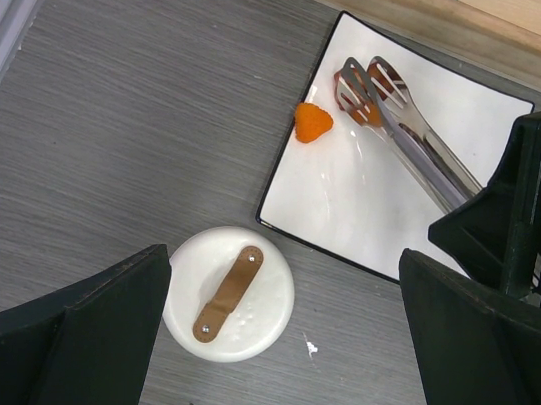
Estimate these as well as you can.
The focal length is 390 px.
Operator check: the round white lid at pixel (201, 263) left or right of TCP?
The round white lid at pixel (201, 263)? left.

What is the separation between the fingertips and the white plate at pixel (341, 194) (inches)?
7.9 inches away.

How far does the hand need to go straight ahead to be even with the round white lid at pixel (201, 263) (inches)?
3.1 inches ahead.

